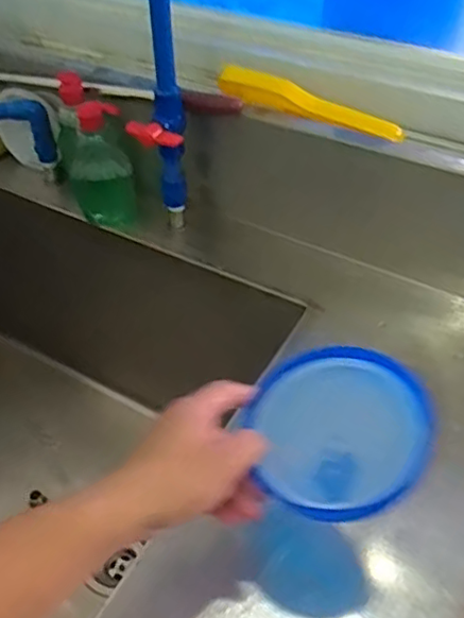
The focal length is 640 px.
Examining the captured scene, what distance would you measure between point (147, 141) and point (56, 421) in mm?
677

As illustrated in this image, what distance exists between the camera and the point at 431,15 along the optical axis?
72.7 cm

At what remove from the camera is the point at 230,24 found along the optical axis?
0.776 metres

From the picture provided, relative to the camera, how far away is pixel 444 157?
637 mm

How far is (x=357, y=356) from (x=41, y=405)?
33.35 inches

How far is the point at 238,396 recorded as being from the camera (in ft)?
1.518

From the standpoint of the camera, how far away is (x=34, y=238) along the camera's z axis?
39.81 inches

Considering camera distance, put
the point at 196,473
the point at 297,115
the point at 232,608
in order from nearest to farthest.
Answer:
the point at 196,473 < the point at 232,608 < the point at 297,115

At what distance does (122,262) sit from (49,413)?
32.9cm

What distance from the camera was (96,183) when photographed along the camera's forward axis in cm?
76.3

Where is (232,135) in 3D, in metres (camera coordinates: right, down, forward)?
(-0.001, -0.197, 0.736)

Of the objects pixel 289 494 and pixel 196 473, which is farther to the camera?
pixel 289 494

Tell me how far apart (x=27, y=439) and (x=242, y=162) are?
2.276 feet

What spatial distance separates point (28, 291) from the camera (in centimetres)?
106.7

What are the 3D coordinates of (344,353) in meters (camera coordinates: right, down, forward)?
(0.078, 0.031, 0.458)

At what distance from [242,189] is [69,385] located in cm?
59.7

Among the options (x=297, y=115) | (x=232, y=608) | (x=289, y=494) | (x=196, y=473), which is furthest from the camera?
(x=297, y=115)

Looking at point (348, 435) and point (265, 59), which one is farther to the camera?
point (265, 59)

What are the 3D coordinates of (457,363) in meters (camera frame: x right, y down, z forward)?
(0.223, 0.055, 0.658)

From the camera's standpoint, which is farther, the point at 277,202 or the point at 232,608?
the point at 277,202

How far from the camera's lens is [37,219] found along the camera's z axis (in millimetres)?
989

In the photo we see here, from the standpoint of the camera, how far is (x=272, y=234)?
2.652 feet

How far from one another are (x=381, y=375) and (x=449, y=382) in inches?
9.04
